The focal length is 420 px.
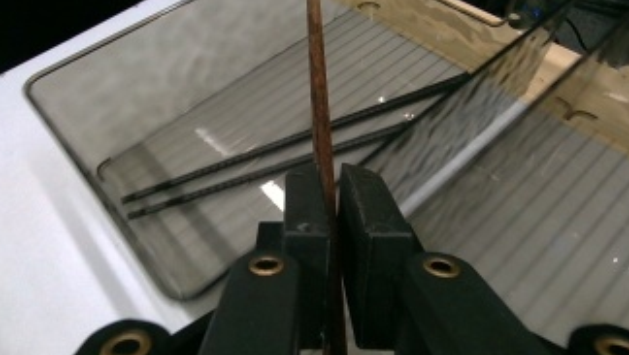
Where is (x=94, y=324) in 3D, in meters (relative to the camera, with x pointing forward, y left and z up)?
(0.209, 0.112, -0.075)

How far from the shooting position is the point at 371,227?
74 mm

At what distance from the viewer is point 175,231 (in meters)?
0.236

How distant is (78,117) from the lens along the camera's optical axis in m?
0.234

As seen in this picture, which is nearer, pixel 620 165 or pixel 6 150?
pixel 620 165

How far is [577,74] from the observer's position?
0.694ft

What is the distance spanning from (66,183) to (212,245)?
0.363 feet

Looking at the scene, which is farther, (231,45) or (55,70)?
(231,45)

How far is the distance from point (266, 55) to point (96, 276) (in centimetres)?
19.0

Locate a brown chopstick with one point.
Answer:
(319, 80)

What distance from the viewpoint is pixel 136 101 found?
0.257 metres

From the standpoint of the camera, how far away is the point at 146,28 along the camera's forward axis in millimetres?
232

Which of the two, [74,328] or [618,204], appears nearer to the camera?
[74,328]

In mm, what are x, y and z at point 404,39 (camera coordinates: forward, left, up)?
(322, -68, 105)

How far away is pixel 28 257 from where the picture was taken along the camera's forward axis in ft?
0.758

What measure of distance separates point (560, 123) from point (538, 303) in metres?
0.122

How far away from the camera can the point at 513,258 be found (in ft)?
0.726

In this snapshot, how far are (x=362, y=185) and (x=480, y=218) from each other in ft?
0.542
